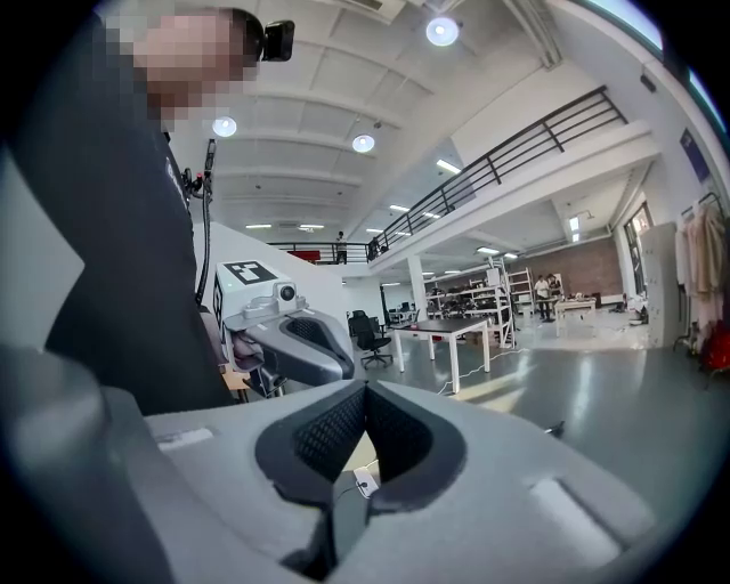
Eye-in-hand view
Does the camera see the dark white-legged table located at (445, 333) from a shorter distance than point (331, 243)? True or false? true
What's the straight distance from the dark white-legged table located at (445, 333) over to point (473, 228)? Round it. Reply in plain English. Straight line: 2.3 metres.
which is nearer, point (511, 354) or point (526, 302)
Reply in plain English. It looks like point (511, 354) is nearer.
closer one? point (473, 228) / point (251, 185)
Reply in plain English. It's point (473, 228).
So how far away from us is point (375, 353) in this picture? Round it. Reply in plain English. 3.1 metres from the camera.
